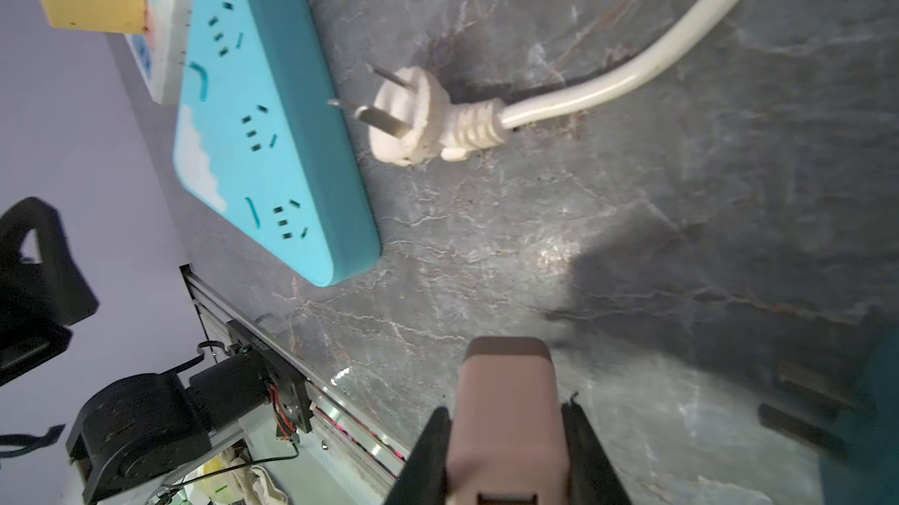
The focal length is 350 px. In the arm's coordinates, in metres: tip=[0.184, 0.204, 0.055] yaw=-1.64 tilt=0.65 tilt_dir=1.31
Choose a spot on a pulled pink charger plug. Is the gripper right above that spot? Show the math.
Pulled pink charger plug: pixel (505, 461)
Where the gripper would land: (576, 342)
Gap right in the image ≈ 0.013 m (as if seen from straight overhead; perspective puts the point's pixel left of the landing spot)
Gap up in the image ≈ 0.017 m (as if seen from straight overhead; perspective puts the point's pixel below the landing spot)
Image right, in the arm's axes = (cos(yaw), sin(yaw)) = (cos(-1.64), sin(-1.64)) = (-0.069, -0.998)
Image up, in the arm's axes = (-sin(yaw), cos(yaw)) = (0.998, -0.069)
Move = gap right × image right + gap up × image up = 0.013 × (-0.069, -0.998) + 0.017 × (0.998, -0.069) = (0.016, -0.014) m
New position = tip + move = (0.184, 0.204) + (0.016, -0.014) = (0.200, 0.190) m
Distance to move = √(0.016² + (-0.014)²) = 0.021 m
Lined up (within 0.02 m)? 0.021 ≥ 0.02, so no
